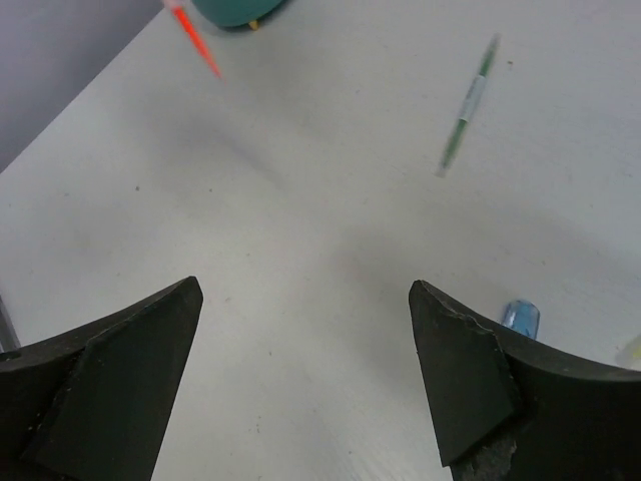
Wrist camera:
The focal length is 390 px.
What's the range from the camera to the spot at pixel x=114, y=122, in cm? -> Depth: 52.1 cm.
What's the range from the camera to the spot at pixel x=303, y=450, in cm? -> Depth: 28.4 cm.
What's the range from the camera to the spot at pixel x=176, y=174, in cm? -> Depth: 44.0 cm.
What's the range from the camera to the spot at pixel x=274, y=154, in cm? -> Depth: 40.1 cm.
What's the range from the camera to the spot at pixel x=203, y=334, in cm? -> Depth: 35.0 cm.
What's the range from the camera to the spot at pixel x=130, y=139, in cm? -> Depth: 49.5 cm.
